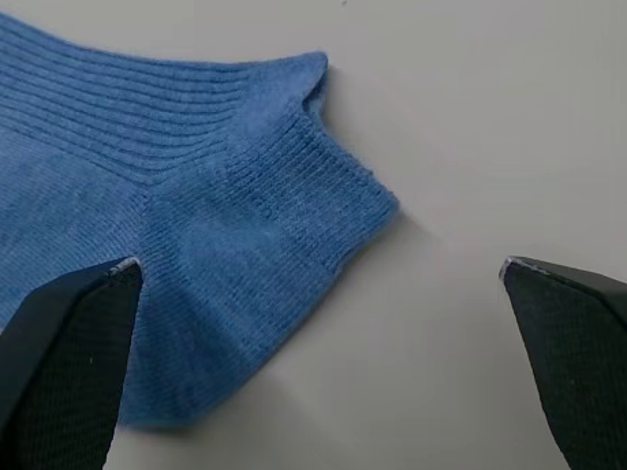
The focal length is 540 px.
Work out how much farther point 73,170 lies from the camera than point 108,422 does.
Options: 0.031 metres | 0.051 metres | 0.137 metres | 0.084 metres
0.051 metres
Range to point 271,297?
Options: 0.207 metres | 0.111 metres
0.111 metres
Calculate the distance from point 242,362 to point 272,100.
Options: 0.117 metres | 0.062 metres | 0.417 metres | 0.221 metres
0.062 metres
